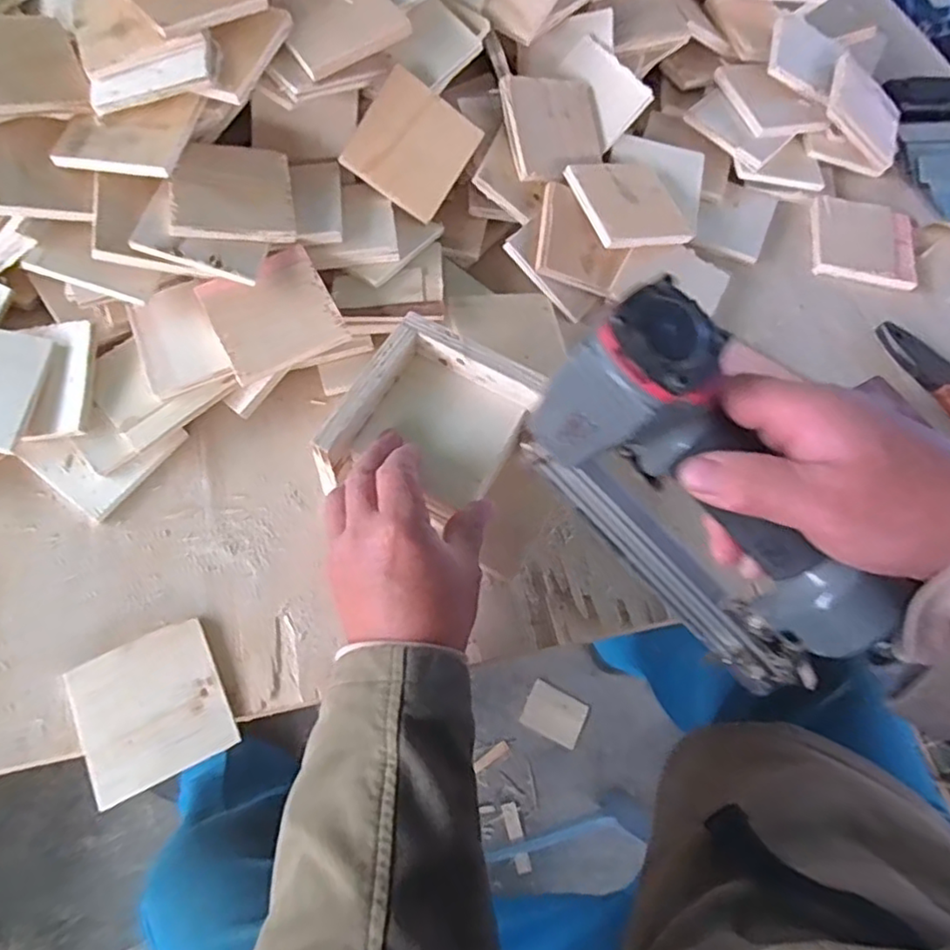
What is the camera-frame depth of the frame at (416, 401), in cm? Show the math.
Edge pixels: (416, 314), (327, 493)
Real size across the line of sight ≈ 14.0 cm
Apparent size = √((416 - 327)² + (493 - 314)²) = 200 px
Focal length ≈ 640 px
Distance = focal length × real size / apparent size = 640 × 14.0 / 200 = 44.8 cm
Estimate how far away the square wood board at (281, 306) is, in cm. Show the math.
Edge pixels: (219, 339), (327, 290)
Real size across the line of sight ≈ 9.4 cm
Apparent size = √((327 - 219)² + (339 - 290)²) = 119 px
Distance = focal length × real size / apparent size = 640 × 9.4 / 119 = 50.6 cm
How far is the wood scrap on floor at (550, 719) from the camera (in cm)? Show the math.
Edge pixels: (525, 700), (583, 729)
Real size across the line of sight ≈ 10.6 cm
Apparent size = √((583 - 525)² + (729 - 700)²) = 65 px
Distance = focal length × real size / apparent size = 640 × 10.6 / 65 = 104.4 cm
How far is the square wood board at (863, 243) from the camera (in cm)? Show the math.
Edge pixels: (811, 244), (914, 244)
Real size across the line of sight ≈ 10.3 cm
Apparent size = 914 - 811 = 103 px
Distance = focal length × real size / apparent size = 640 × 10.3 / 103 = 64.0 cm
